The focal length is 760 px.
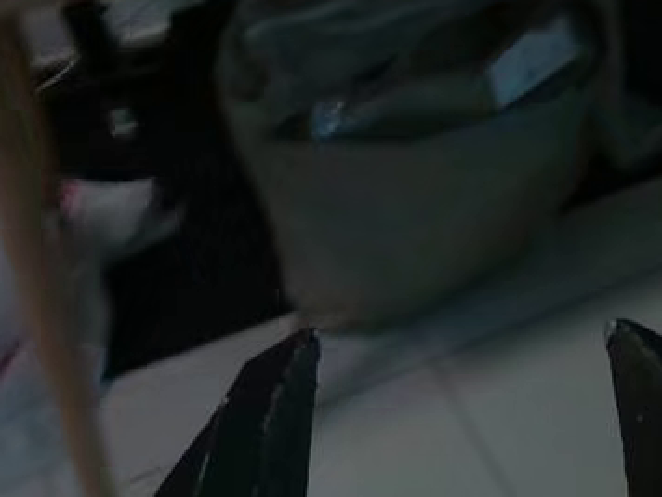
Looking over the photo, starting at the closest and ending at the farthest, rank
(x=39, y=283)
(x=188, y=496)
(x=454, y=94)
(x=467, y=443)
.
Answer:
1. (x=188, y=496)
2. (x=39, y=283)
3. (x=454, y=94)
4. (x=467, y=443)

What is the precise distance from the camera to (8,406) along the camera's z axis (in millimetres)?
978

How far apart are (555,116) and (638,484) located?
0.81 metres

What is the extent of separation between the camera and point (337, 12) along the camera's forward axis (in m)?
0.93

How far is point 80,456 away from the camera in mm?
743

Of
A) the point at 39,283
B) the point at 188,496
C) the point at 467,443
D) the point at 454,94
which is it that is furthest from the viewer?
the point at 467,443

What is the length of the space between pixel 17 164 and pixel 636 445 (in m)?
0.57

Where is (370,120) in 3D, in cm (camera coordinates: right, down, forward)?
(4.5, -14.0, 83.2)

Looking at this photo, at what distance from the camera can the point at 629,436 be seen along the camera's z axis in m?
0.10

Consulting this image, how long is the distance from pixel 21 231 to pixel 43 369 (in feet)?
0.46

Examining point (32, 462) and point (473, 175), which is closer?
point (473, 175)

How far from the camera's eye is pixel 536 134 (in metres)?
0.86

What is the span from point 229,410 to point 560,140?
0.85 metres

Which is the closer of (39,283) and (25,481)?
(39,283)

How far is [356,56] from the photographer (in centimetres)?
89.0

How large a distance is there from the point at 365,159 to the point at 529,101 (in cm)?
19.5

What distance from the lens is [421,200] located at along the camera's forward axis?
34.42 inches

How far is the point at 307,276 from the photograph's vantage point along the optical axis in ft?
3.32

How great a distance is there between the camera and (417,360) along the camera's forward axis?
1028 millimetres

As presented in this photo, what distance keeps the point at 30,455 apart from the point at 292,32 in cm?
61.1

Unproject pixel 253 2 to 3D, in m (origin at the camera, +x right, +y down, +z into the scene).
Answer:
(-0.094, -0.306, 0.967)

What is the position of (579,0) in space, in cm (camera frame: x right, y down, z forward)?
(30.0, -29.9, 89.9)
